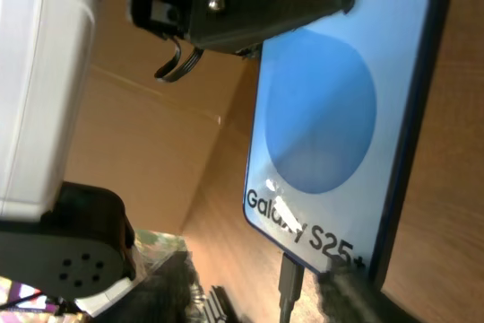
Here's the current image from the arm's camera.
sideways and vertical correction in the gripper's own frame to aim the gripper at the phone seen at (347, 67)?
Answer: right by 2.9 cm and up by 5.9 cm
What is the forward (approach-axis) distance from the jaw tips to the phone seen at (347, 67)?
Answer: 2.8 cm
